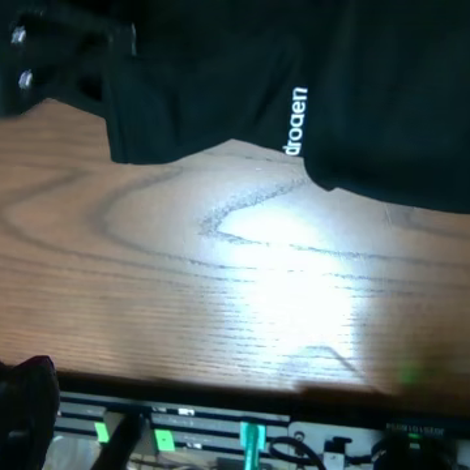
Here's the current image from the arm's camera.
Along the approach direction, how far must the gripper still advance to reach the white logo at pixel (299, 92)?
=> The approach depth from the fingertips to the white logo at pixel (299, 92) is about 20.9 cm.
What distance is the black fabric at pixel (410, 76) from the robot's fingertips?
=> Measured at the fingertips, my distance to the black fabric at pixel (410, 76) is 22.0 cm.
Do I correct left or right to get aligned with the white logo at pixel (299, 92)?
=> Horizontally, the white logo at pixel (299, 92) is offset from the gripper to the right.
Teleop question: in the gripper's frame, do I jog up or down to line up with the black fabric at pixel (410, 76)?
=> To aim directly at the black fabric at pixel (410, 76), the end effector must shift, in its own frame, up.
